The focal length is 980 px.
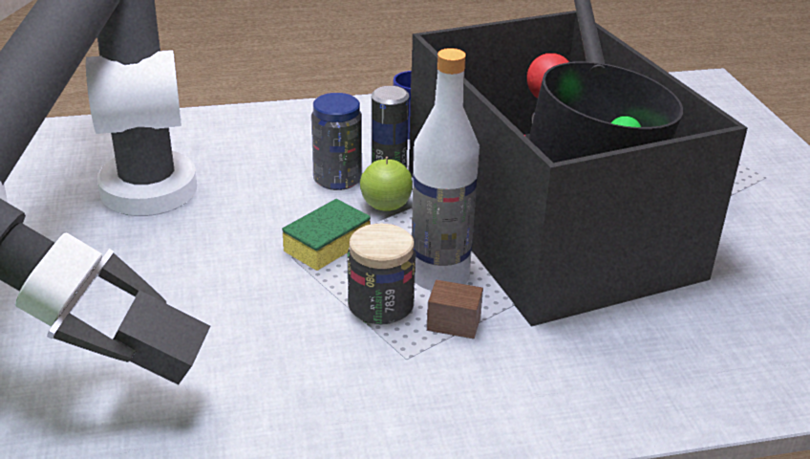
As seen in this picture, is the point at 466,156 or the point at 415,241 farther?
the point at 415,241

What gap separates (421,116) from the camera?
1.360 metres

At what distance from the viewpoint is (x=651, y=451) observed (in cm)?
100.6

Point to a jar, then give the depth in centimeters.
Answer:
[381, 273], 111.4 centimeters

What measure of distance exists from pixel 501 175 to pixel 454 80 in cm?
14.0

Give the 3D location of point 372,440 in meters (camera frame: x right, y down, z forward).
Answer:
(-0.034, 0.217, 1.010)

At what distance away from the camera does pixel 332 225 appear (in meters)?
1.266

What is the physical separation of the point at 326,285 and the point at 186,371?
0.278 m

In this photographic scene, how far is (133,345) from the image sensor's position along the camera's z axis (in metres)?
0.971

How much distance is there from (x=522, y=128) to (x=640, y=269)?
1.229 ft

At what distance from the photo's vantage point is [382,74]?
146.48 inches

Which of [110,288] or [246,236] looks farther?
[246,236]

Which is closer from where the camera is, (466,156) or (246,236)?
(466,156)

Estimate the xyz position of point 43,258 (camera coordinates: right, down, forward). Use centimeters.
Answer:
(-35.2, 2.8, 95.4)

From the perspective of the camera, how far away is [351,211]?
129.3cm

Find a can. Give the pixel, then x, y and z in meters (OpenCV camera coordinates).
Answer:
[390,124], at (-0.021, -0.147, 1.372)

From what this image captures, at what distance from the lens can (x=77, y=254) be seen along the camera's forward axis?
3.192 feet

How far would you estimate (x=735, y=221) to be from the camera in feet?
4.485

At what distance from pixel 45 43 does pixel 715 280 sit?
2.817ft
